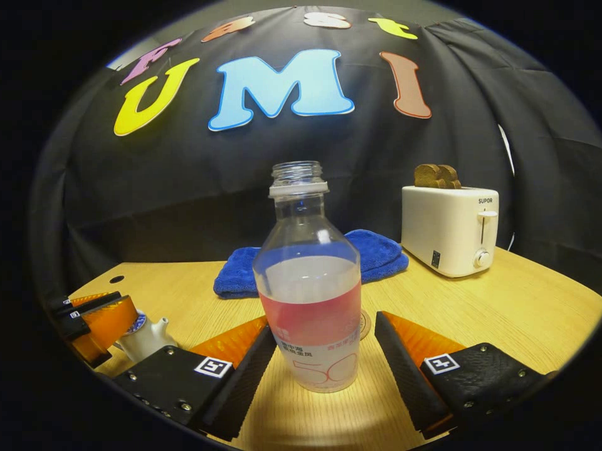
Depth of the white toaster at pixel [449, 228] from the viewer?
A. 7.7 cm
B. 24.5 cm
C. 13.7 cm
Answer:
B. 24.5 cm
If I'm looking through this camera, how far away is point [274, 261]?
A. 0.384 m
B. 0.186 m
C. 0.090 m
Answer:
C. 0.090 m
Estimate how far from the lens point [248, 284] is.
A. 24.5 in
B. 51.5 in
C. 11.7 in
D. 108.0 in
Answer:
C. 11.7 in
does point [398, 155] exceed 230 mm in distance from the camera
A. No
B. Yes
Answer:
B. Yes
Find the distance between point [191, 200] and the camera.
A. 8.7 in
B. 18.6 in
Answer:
B. 18.6 in
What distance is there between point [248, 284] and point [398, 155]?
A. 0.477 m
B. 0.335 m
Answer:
A. 0.477 m
